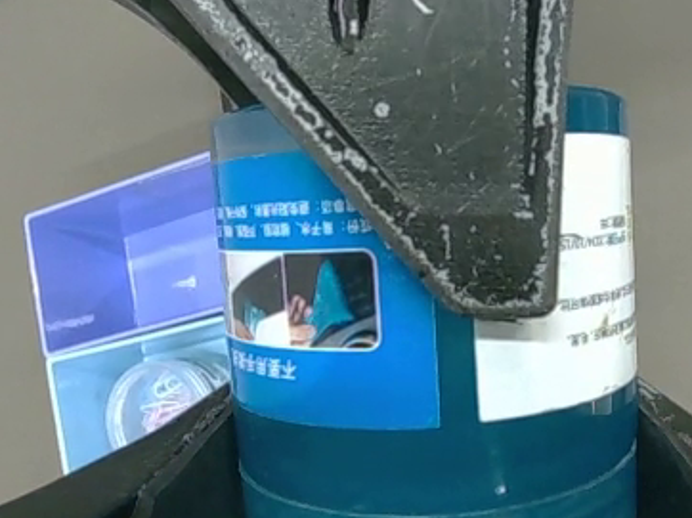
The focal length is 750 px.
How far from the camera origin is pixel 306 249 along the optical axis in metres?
0.10

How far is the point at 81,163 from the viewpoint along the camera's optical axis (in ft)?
1.57

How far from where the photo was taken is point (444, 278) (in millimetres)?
84

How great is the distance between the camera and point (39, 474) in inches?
18.98

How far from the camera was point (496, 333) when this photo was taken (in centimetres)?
9.2

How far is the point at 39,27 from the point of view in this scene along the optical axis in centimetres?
49.8

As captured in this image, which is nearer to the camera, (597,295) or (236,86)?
(597,295)

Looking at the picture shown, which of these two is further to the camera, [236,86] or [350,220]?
[236,86]

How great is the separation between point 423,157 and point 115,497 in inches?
2.08

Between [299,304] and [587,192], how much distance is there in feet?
0.14

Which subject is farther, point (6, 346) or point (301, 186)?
point (6, 346)

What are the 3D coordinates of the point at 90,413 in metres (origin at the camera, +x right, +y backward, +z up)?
(-0.130, -0.396, -0.080)

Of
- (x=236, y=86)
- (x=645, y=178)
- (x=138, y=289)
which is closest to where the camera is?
(x=236, y=86)

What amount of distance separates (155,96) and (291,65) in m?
0.40

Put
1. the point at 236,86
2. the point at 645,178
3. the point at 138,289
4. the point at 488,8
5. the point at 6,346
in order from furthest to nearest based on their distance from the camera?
the point at 6,346, the point at 138,289, the point at 645,178, the point at 236,86, the point at 488,8

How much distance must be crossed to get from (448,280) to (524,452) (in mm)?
27

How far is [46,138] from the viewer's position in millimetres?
492

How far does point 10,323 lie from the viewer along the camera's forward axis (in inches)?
19.58

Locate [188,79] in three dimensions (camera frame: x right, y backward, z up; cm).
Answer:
(-9.0, -45.0, 10.3)

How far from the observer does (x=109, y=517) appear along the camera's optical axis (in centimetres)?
8.2

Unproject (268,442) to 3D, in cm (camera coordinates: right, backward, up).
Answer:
(-1.1, -10.6, -2.6)

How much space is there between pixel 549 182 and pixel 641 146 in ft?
0.94
